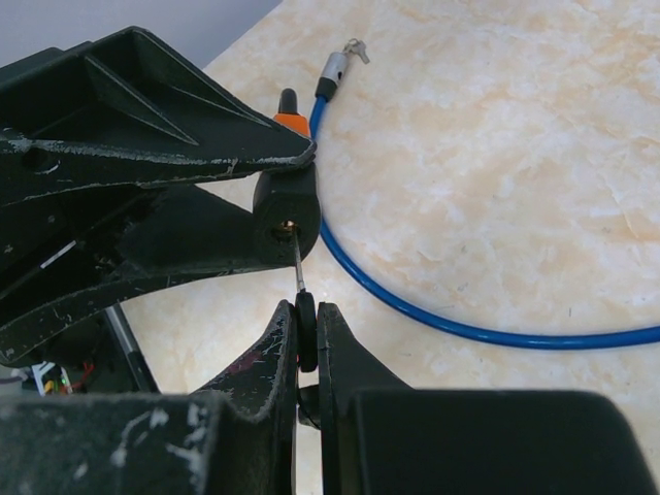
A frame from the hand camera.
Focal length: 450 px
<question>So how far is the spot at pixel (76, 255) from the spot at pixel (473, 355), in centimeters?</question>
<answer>32.6</answer>
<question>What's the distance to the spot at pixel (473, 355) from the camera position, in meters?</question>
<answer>0.391</answer>
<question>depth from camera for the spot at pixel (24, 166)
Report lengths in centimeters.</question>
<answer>12.0</answer>
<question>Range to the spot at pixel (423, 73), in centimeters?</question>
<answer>52.9</answer>
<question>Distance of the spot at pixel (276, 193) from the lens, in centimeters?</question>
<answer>14.4</answer>
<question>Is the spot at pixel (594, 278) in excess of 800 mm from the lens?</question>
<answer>No.</answer>
